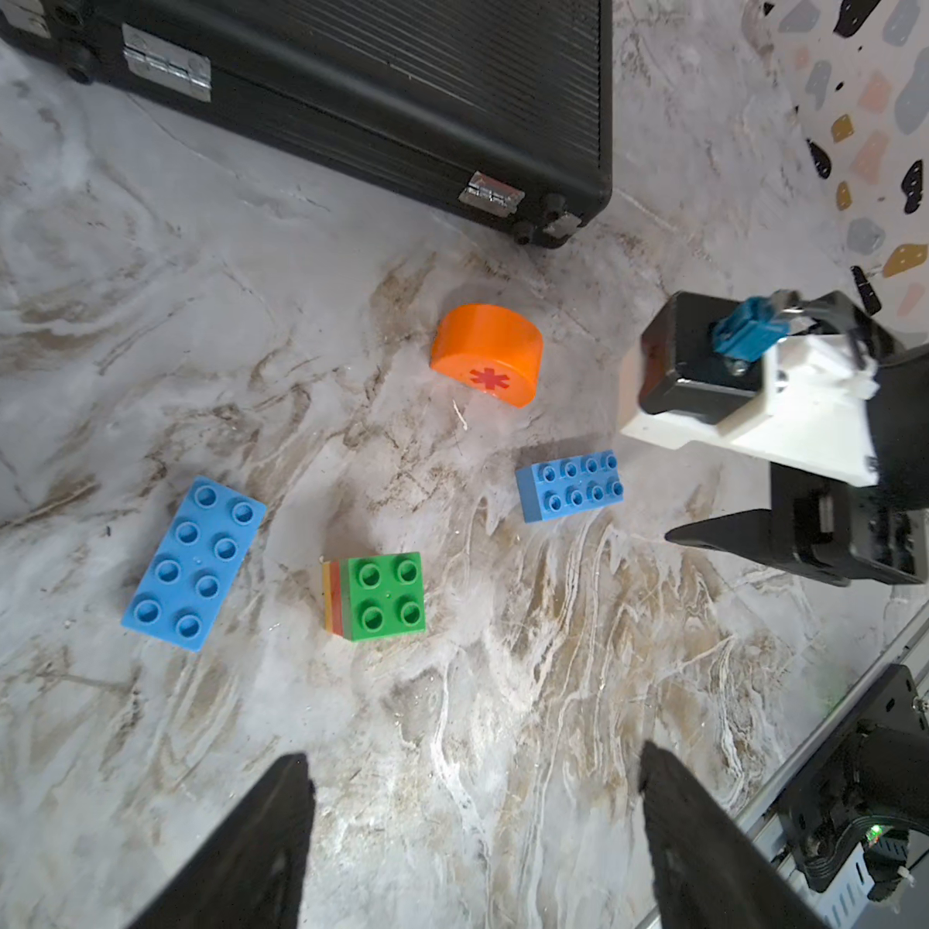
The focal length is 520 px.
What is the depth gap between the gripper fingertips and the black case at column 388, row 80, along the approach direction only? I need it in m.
About 0.236m
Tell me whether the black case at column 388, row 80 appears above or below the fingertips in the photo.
Above
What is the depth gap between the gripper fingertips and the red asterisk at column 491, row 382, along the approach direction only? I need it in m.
About 0.236m
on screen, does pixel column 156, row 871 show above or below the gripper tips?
Below
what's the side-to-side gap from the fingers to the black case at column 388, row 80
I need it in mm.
42mm left
